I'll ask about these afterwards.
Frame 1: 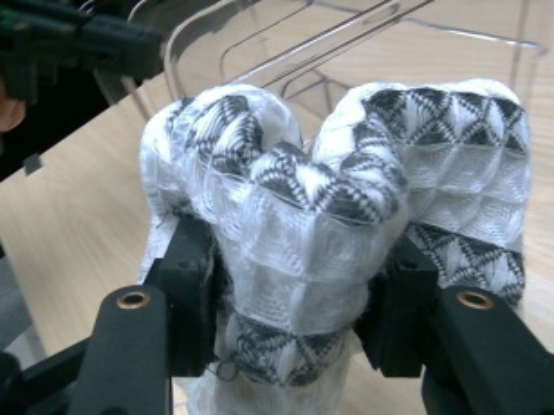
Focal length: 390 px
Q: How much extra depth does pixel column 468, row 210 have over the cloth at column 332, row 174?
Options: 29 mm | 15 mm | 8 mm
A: 29 mm
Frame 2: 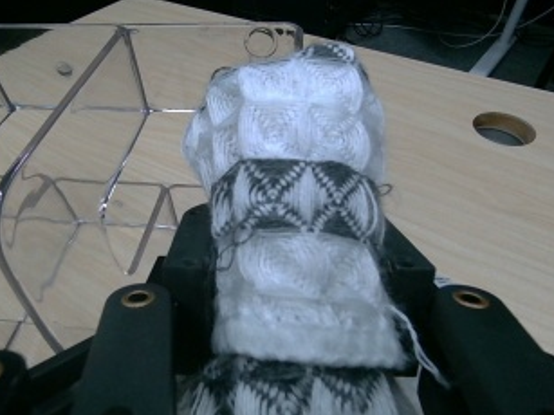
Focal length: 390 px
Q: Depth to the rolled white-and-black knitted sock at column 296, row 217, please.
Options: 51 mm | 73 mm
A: 73 mm
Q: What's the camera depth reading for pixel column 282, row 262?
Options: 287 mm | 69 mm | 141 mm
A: 69 mm
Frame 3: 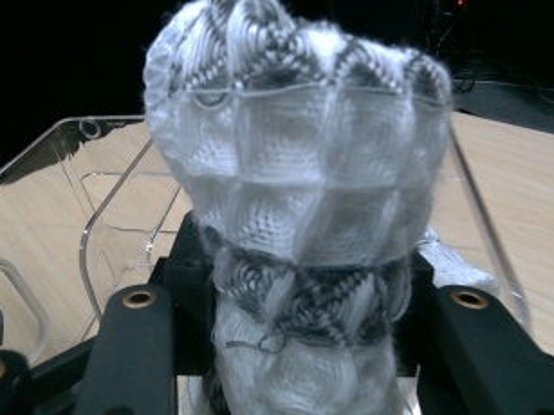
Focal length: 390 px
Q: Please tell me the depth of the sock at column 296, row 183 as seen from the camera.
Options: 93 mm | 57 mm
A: 57 mm
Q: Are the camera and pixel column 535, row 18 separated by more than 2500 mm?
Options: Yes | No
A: No
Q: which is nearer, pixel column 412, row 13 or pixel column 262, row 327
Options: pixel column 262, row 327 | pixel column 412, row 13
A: pixel column 262, row 327
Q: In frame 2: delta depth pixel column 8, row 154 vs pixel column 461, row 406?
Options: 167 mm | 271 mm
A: 271 mm
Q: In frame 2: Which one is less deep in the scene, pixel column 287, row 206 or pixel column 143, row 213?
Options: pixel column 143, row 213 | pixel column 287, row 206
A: pixel column 287, row 206
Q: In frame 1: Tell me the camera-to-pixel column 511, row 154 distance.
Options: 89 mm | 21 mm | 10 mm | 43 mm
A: 89 mm
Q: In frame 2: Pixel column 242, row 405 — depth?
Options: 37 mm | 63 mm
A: 63 mm
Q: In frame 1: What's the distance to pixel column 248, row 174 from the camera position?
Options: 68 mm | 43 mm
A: 68 mm
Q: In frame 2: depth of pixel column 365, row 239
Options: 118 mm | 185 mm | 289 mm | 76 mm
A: 76 mm
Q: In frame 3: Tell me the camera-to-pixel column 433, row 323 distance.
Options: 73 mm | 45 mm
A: 73 mm
